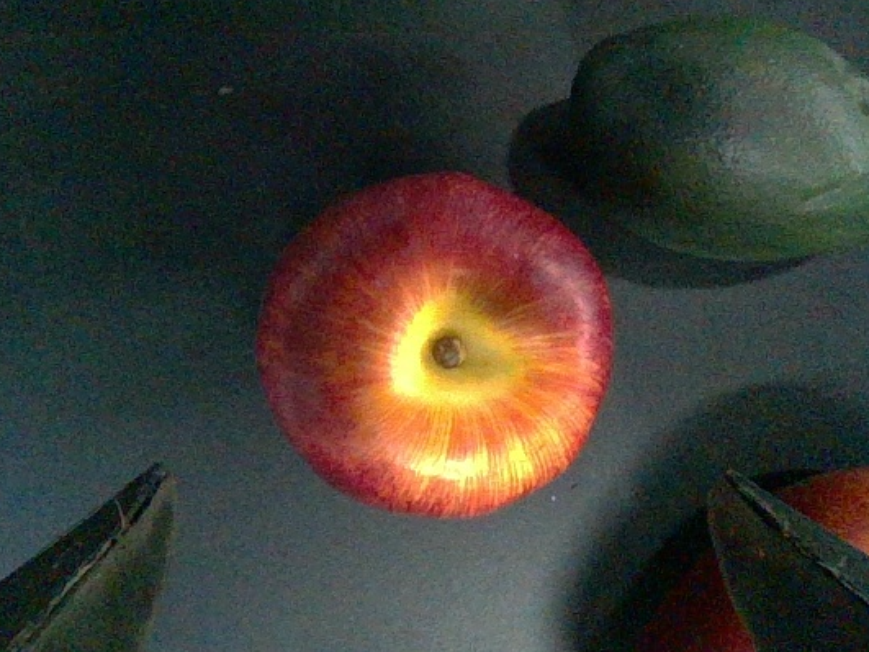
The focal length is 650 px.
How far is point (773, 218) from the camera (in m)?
0.156
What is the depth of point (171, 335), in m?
0.195
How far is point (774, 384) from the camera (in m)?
0.202
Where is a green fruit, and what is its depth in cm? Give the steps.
Position in the image: (740, 135)
Edge pixels: (730, 18), (730, 261)
Apparent span = 261 − 18 = 243 px
Real span ≈ 5.9 cm
Distance = focal length × real span ÷ apparent span = 650 × 5.9 ÷ 243 = 15.8 cm
